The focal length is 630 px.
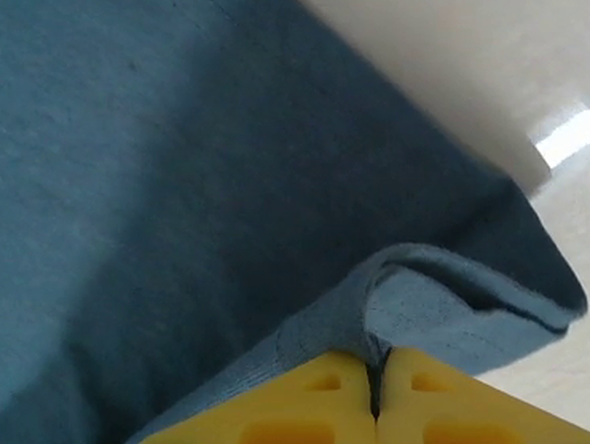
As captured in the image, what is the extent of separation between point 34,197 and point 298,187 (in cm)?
7.1

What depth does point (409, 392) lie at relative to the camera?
0.078m

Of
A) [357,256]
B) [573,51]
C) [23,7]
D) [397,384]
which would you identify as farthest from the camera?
[357,256]

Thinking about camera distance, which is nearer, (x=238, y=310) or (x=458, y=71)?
(x=458, y=71)

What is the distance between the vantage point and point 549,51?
0.125 meters

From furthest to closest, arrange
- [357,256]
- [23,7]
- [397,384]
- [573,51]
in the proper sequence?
[357,256] → [23,7] → [573,51] → [397,384]

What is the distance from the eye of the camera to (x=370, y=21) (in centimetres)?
12.9

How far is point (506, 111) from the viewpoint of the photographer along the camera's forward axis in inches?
5.31

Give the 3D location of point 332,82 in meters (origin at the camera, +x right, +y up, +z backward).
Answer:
(0.009, 0.032, -0.140)

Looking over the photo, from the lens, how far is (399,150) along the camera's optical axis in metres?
0.146

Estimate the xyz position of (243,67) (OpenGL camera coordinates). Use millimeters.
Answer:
(-12, 35, -142)

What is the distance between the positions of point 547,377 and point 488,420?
12.9 cm

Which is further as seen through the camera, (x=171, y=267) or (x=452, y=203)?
(x=171, y=267)

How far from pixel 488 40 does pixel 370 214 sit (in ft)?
0.172

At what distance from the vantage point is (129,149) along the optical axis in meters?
0.160

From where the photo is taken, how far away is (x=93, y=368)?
0.675 feet

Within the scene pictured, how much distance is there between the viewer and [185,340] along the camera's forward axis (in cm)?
19.1

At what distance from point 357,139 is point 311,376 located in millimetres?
75

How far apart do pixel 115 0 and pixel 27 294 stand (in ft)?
0.313

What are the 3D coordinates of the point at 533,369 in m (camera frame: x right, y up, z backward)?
(0.071, -0.044, -0.183)

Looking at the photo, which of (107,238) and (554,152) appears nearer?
(554,152)

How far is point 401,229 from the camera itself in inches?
6.21

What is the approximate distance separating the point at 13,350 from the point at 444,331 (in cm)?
13.5
